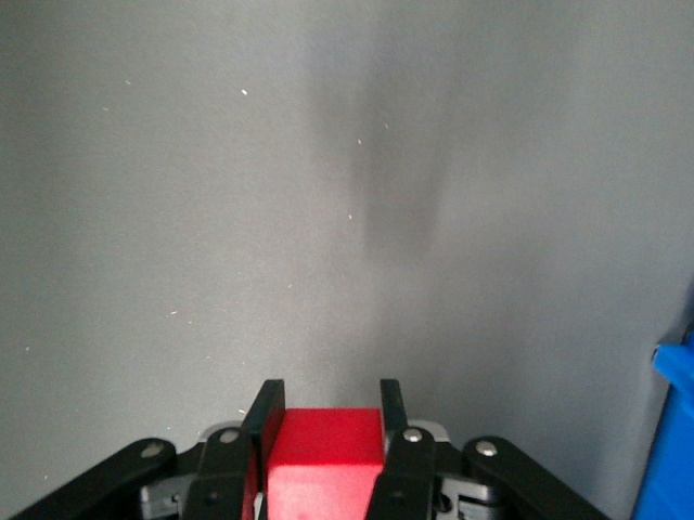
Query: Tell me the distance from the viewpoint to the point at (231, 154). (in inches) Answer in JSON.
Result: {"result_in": 9.6}
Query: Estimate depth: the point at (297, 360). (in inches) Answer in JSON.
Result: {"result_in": 11.3}
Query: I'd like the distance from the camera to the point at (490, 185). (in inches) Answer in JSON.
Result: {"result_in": 9.9}
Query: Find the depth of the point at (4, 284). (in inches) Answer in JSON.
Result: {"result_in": 10.5}
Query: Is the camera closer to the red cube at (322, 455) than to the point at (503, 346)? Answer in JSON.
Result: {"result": true}
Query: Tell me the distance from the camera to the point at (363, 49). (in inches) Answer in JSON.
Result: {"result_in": 9.0}
